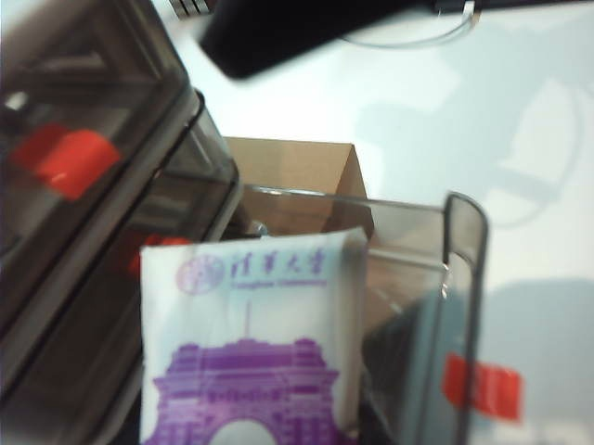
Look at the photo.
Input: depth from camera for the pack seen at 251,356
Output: That's 0.083 metres.
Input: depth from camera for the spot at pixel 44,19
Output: That's 0.106 metres.
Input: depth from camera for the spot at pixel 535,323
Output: That's 0.261 metres.
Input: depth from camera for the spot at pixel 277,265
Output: That's 0.091 metres.
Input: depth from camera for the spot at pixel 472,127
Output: That's 0.371 metres.
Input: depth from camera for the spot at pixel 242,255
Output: That's 0.093 metres.
